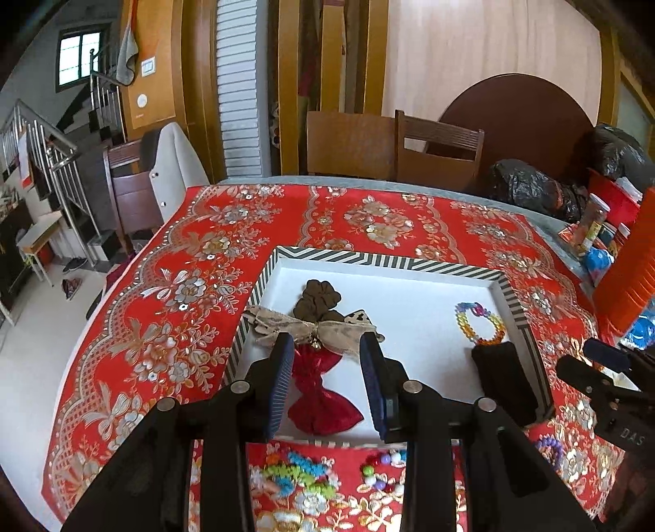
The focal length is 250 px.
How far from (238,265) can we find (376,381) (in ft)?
1.013

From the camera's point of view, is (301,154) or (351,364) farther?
(301,154)

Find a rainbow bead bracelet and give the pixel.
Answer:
(479, 323)

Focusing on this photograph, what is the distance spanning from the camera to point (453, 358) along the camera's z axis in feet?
0.801

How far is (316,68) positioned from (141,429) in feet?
3.844

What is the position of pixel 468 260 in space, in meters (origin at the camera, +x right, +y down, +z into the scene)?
(0.239, -0.025, 0.380)

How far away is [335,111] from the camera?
34.44 inches

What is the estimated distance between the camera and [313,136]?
91.1 centimetres

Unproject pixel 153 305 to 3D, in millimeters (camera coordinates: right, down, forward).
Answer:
(-241, 42, 286)

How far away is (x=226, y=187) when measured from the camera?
521 mm

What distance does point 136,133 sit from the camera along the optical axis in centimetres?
79.6

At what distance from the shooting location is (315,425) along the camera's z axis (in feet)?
0.576

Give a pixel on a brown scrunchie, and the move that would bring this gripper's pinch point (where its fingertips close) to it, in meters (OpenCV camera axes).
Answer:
(321, 301), offset (-0.006, -0.005, 0.148)

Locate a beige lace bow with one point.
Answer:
(328, 330)

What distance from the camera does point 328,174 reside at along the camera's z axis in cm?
99.3

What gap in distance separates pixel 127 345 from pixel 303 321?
233 millimetres

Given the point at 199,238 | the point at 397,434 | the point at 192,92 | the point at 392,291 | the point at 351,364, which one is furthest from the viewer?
the point at 192,92

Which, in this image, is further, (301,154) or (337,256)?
(301,154)

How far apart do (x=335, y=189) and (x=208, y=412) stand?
51.3cm

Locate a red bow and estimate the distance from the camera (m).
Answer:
(321, 393), 0.199 m

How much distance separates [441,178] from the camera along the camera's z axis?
0.870 metres
